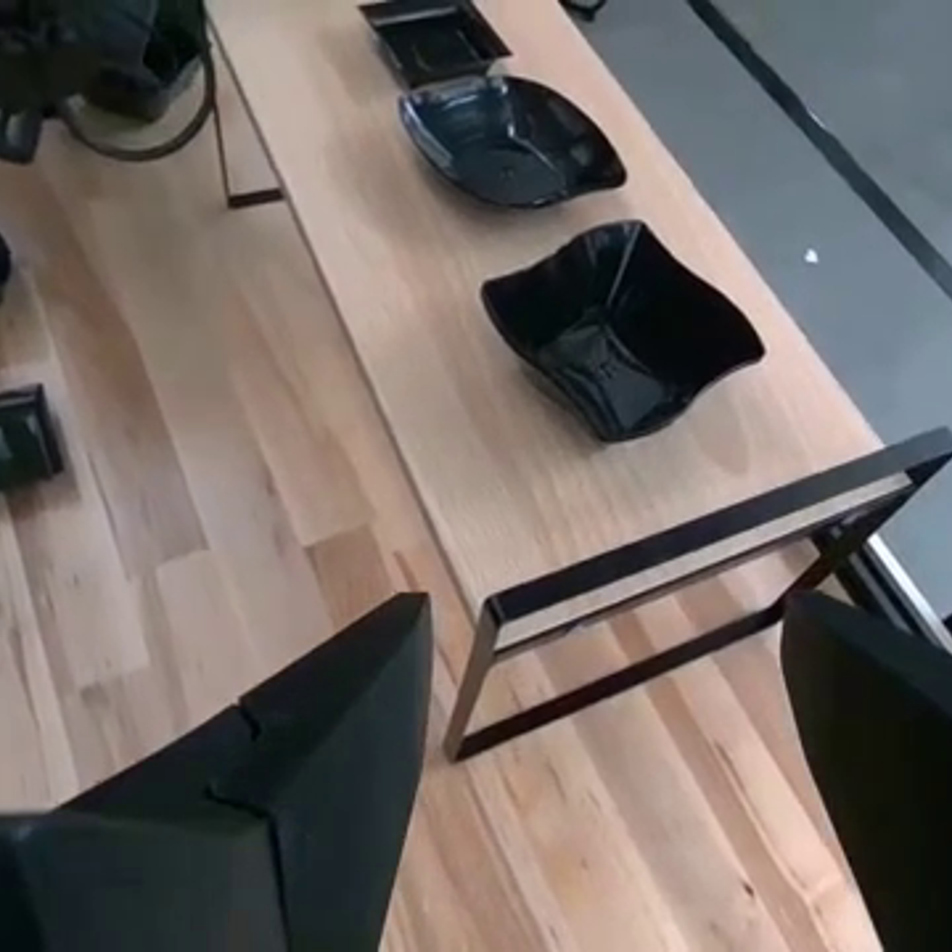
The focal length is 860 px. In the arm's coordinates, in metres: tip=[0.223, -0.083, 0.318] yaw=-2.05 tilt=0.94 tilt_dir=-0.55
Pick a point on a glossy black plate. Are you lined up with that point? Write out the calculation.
Glossy black plate: at (633, 334)
Spot straight below the gripper: (486, 912)
Error right in the picture ≈ 0.045 m
Error up in the picture ≈ 0.202 m
Picture right, in the arm's axes = (cos(yaw), sin(yaw)) = (cos(-2.05), sin(-2.05)) = (-0.461, -0.887)
Picture up, in the arm's axes = (-sin(yaw), cos(yaw)) = (0.887, -0.461)
Move = error right × picture right + error up × picture up = 0.045 × (-0.461, -0.887) + 0.202 × (0.887, -0.461) = (0.158, -0.133) m
Target = tip + move = (0.223, -0.083) + (0.158, -0.133) = (0.381, -0.216) m
Length of the move = √(0.158² + (-0.133)²) = 0.207 m
Lined up (within 0.02 m)? 0.207 ≥ 0.02, so no
